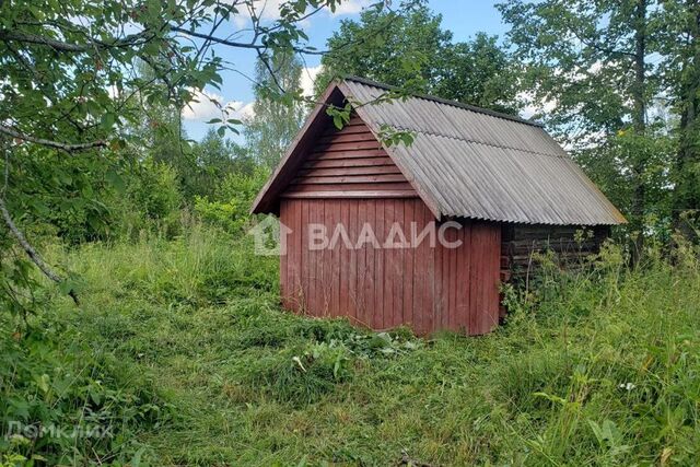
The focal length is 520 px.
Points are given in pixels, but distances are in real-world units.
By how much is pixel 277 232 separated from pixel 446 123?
4.67 meters

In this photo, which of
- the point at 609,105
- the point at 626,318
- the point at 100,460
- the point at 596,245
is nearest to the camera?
the point at 100,460

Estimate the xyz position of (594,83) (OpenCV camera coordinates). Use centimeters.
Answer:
(617, -378, 1312)

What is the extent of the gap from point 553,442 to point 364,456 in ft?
4.43

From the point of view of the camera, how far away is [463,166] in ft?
24.7

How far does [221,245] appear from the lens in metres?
10.9

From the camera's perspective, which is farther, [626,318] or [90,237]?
[90,237]

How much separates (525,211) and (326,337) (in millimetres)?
3356

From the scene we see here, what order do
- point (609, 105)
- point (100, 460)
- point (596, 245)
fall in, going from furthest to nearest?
1. point (609, 105)
2. point (596, 245)
3. point (100, 460)

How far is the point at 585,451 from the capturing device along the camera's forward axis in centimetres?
314

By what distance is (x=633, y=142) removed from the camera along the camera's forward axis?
37.0 feet

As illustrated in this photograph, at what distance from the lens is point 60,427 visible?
3295 mm

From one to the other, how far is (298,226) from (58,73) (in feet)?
18.1

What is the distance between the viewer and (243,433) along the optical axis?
4152mm

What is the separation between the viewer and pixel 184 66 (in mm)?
2469

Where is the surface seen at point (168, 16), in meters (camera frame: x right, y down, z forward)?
(-0.83, -0.99, 2.38)

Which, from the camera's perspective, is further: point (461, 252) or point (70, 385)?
point (461, 252)

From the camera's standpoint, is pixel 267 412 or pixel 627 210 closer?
pixel 267 412

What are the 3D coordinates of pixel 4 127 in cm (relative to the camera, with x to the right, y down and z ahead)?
(-175, -54, 264)

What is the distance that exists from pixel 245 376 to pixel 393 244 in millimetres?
2910

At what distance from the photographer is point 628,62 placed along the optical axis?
12914mm

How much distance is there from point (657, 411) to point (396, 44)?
114 inches

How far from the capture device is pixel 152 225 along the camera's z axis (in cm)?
1445
